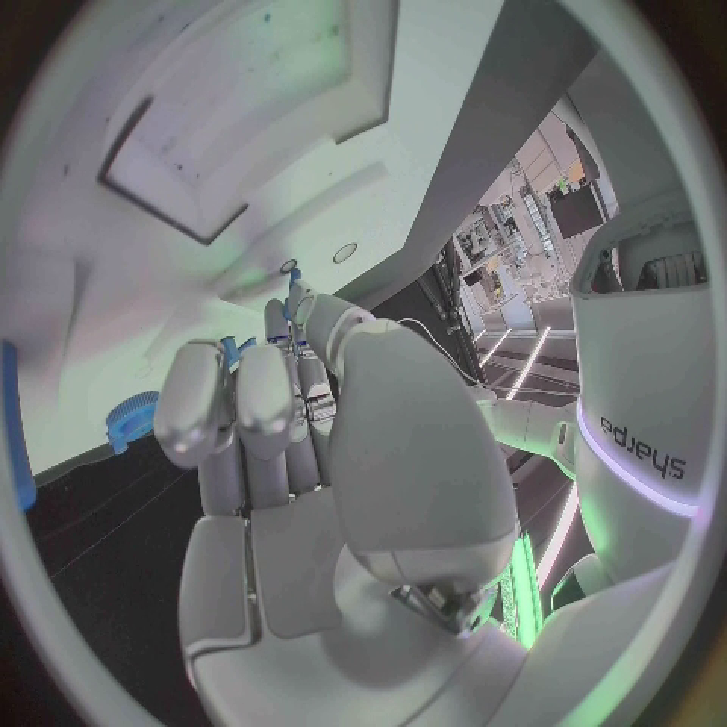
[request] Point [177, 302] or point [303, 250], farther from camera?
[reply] point [303, 250]
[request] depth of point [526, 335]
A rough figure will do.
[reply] 3.36 m
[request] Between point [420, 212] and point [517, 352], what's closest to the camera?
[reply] point [420, 212]
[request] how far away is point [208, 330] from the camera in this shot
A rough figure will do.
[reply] 0.12 m
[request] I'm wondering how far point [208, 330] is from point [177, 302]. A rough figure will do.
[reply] 0.04 m
